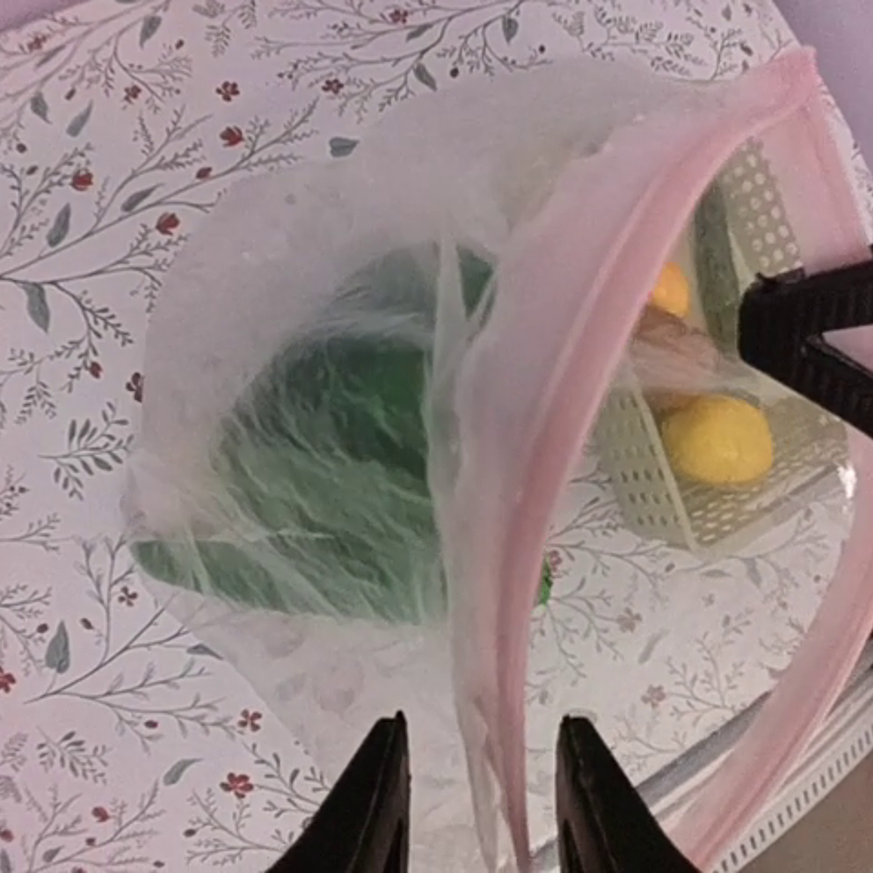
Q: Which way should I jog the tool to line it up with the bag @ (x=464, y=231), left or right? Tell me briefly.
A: Left for the bag.
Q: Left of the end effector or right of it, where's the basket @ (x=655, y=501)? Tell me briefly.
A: Right for the basket @ (x=655, y=501).
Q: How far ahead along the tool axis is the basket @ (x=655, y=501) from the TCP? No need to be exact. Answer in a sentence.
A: I'd say 27 cm.
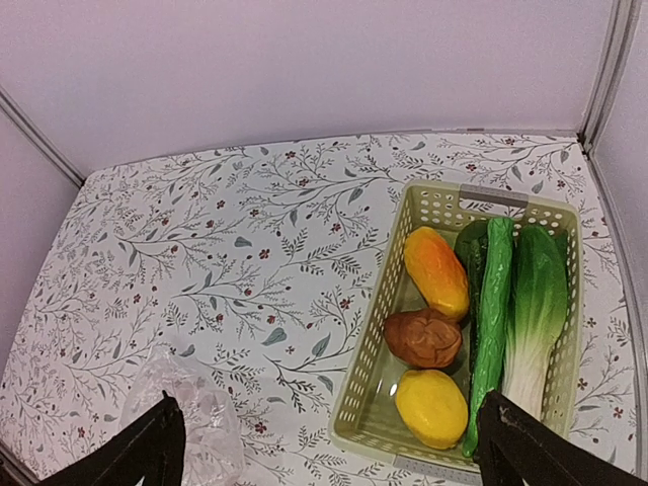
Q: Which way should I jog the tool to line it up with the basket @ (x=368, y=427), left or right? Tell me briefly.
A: Right for the basket.
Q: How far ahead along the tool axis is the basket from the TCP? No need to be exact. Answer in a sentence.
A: I'd say 15 cm.
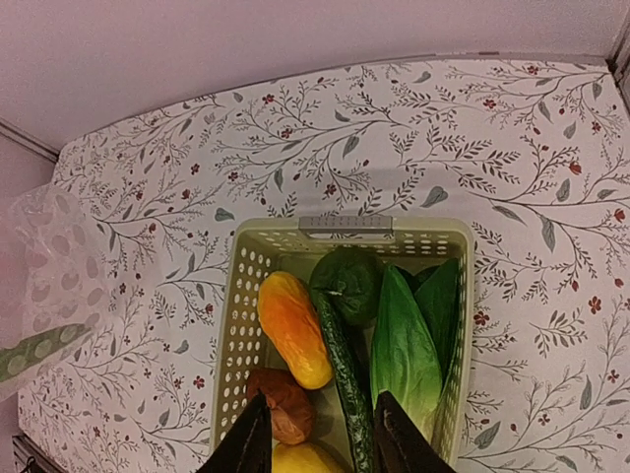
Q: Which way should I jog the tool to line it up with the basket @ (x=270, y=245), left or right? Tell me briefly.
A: Left for the basket.
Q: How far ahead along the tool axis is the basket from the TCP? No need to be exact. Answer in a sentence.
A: I'd say 24 cm.
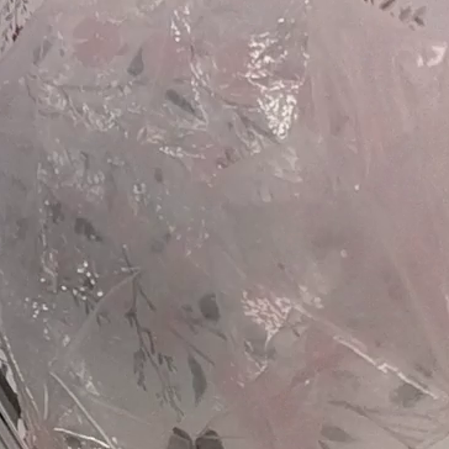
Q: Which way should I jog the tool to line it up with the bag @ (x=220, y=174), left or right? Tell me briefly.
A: Right for the bag.
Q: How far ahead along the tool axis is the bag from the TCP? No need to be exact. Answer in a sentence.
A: I'd say 12 cm.
